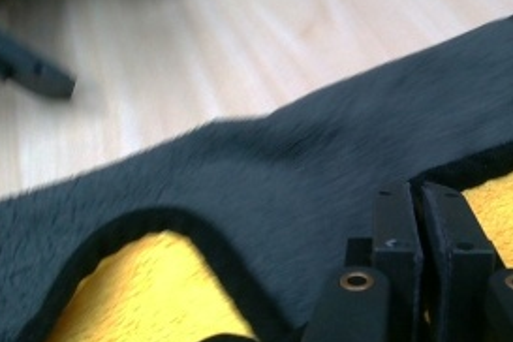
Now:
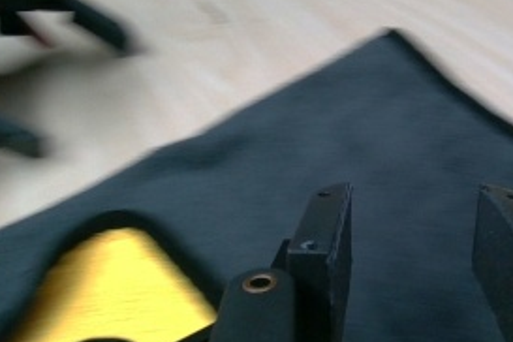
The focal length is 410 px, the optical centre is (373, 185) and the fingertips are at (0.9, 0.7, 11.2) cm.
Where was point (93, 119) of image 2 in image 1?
[130, 59]
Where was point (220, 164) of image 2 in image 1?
[293, 153]
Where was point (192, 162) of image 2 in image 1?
[257, 147]
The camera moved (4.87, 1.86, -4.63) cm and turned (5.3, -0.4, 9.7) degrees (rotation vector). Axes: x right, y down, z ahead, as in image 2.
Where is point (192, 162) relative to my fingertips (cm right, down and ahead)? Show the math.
In image 1: (257, 147)
Lens distortion: small
Corrected for the turn = (257, 147) rotated by (-5.3, 0.4, -9.7) degrees = (259, 205)
Disparity in x = 259 - 192 = 67 px
Pixels from centre = 259 - 373 = -114 px
Depth = (focal length · move right - pixels from centre · move ahead) / disparity = (410 · 4.87 - (-114) · (-4.63)) / 67 = (1996.7 - 527.82) / 67 = 1468.88 / 67 = 21.9 cm
Right of the camera = (x - centre x) · depth / focal length = (192 - 373) · 21.9 / 410 = -9.7 cm
Down from the camera = (y - centre y) · depth / focal length = (162 - 185) · 21.9 / 410 = -1.2 cm
From the fingertips = (right, down, depth) - fingertips = (-9.7, -1.2, 21.9) - (0.9, 0.7, 11.2) = (-10.6, -1.9, 10.7) cm
Is that point where the fingertips would close? no
